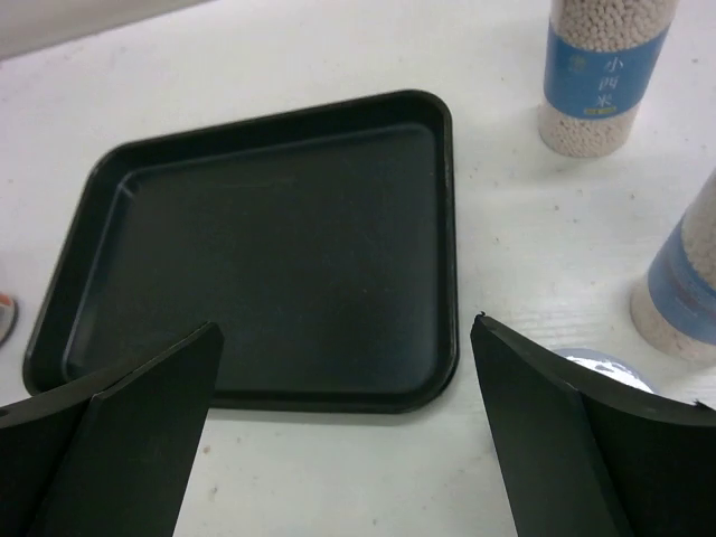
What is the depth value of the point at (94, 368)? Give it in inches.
13.9
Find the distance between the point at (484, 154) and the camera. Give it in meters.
0.322
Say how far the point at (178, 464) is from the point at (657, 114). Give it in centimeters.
34.6
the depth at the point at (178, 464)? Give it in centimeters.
11.5
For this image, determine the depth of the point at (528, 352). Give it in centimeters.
10.5
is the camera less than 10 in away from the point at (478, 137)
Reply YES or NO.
NO
